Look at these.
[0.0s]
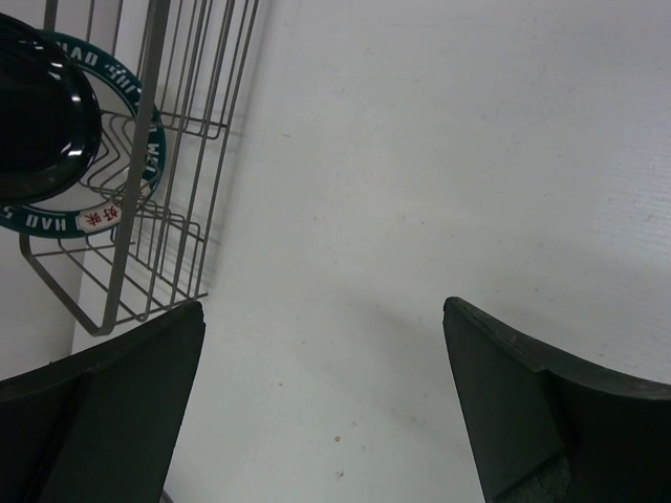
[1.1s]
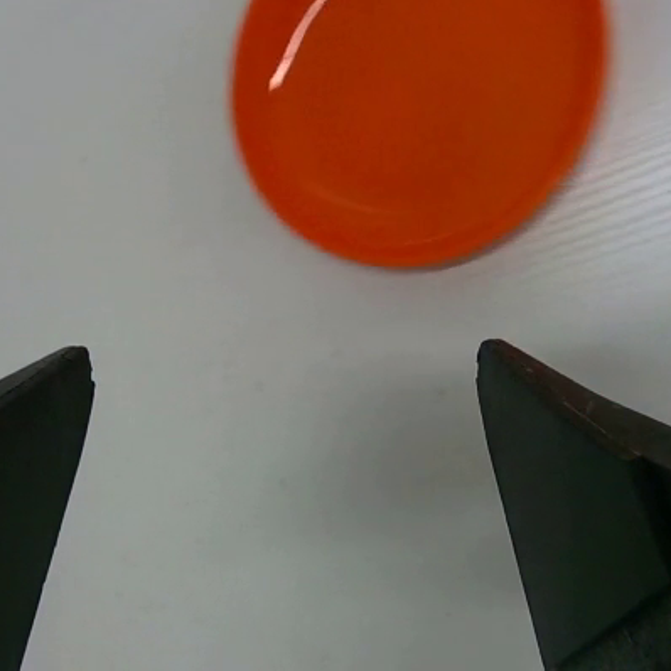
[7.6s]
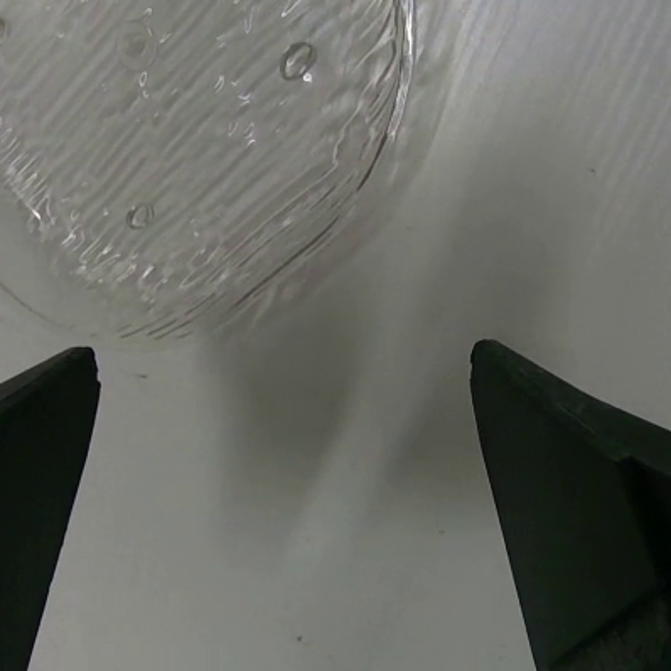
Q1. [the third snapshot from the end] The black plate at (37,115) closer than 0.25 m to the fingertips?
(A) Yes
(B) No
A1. B

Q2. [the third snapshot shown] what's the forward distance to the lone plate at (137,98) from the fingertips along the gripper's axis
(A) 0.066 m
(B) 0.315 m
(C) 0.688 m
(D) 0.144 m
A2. A

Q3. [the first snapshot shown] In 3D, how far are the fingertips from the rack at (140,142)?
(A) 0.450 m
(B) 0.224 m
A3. B

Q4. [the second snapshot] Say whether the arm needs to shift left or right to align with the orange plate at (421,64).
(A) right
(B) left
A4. A

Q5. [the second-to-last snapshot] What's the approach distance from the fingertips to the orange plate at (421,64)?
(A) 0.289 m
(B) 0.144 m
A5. B

